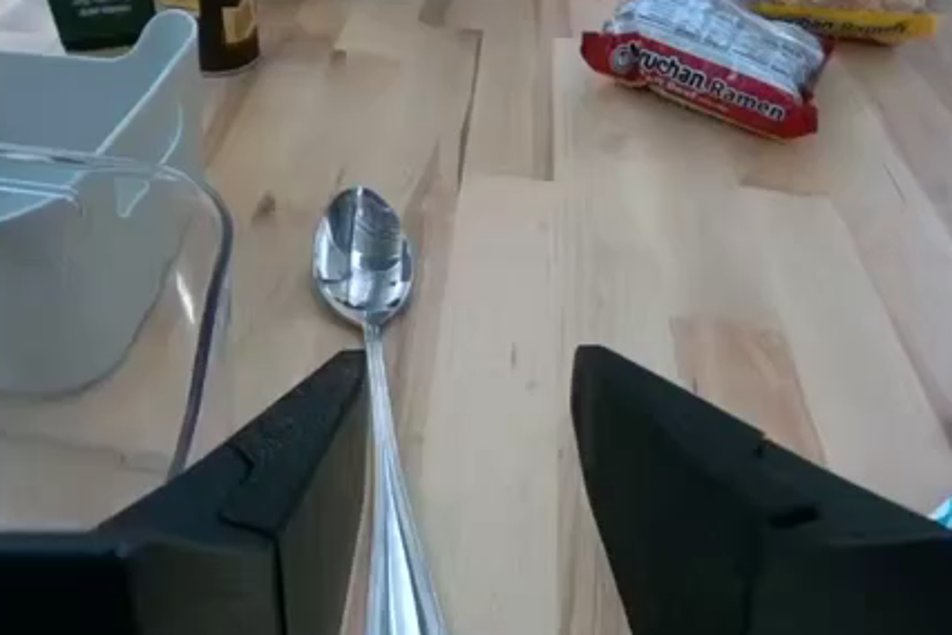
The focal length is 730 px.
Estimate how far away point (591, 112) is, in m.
0.388
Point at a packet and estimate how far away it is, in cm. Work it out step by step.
Pixel: (729, 63)
Endpoints: (615, 14), (809, 88)
Apparent size = √((809 - 615)² + (88 - 14)²) = 208 px
Physical size ≈ 10.5 cm
Distance = focal length × physical size / apparent size = 730 × 10.5 / 208 = 36.9 cm
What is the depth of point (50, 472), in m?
0.223
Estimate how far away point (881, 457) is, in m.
0.234
